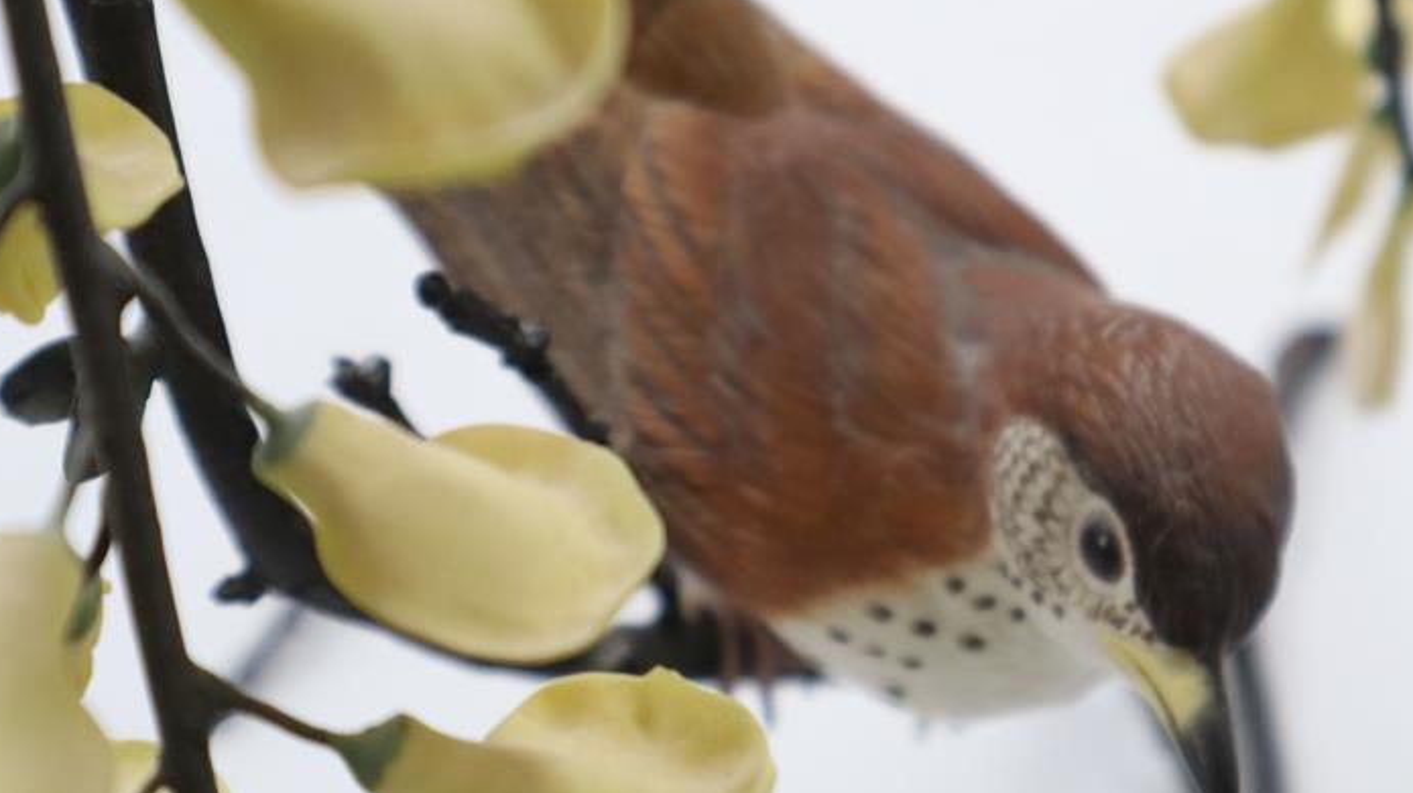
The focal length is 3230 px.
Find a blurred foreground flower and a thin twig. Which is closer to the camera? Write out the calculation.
Blurred foreground flower: at (411, 43), depth ≈ 22.7 cm
Thin twig: at (509, 348), depth ≈ 34.7 cm
Comparison: 22.7 < 34.7
Closer: blurred foreground flower
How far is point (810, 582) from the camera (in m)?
0.41
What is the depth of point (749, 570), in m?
0.42
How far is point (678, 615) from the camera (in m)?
0.45
